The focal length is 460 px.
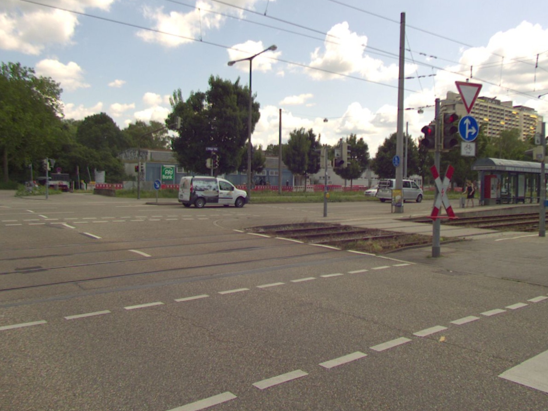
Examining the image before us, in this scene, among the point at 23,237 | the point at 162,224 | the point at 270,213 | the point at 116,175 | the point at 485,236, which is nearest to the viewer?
the point at 23,237

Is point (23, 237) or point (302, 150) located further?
point (302, 150)

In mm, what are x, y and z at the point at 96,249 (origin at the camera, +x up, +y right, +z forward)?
(-947, -3928, 10288)

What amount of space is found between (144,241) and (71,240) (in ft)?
6.02

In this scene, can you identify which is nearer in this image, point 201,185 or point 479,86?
point 479,86

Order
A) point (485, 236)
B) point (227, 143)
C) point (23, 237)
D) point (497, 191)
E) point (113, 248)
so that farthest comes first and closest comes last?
point (227, 143)
point (497, 191)
point (485, 236)
point (23, 237)
point (113, 248)

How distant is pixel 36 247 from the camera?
10505 millimetres

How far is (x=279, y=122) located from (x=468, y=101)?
4302 cm

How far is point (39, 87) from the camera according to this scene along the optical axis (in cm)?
6313

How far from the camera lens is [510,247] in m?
10.8

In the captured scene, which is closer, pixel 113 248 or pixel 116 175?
pixel 113 248

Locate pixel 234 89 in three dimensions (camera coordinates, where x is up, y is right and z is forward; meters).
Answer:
(11.88, -4.21, 47.93)

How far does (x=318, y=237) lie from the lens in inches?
566

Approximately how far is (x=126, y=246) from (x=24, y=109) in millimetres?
62232

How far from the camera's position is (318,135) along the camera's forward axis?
6602 centimetres

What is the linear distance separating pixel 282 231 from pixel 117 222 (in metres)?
5.95

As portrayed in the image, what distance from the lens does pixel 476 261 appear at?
9542mm

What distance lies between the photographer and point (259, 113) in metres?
47.9

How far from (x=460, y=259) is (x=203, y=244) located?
5915 millimetres

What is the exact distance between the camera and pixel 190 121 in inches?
1747

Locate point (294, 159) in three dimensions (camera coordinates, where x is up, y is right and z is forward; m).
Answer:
(5.29, 2.44, 54.03)

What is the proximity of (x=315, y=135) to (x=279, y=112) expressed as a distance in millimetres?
13720

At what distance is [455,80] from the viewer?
1013cm
